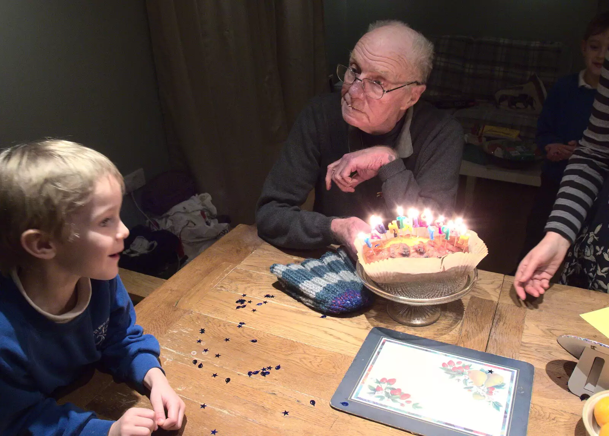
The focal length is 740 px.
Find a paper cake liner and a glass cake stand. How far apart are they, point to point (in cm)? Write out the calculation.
Paper cake liner: pixel (426, 265), depth ≈ 125.5 cm
Glass cake stand: pixel (419, 296), depth ≈ 128.4 cm
Difference across the image ≈ 5.6 cm
Depth difference = 128.4 - 125.5 = 2.9 cm
Total distance = √(difference across the image² + depth difference²) = √(5.6² + 2.9²) = 6.3 cm
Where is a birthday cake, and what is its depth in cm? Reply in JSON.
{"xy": [419, 249], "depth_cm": 130.8}
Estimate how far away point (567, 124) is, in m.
2.187
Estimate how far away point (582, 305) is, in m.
1.379
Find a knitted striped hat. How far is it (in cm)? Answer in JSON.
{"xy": [325, 284], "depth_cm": 140.0}
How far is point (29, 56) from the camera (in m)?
2.087
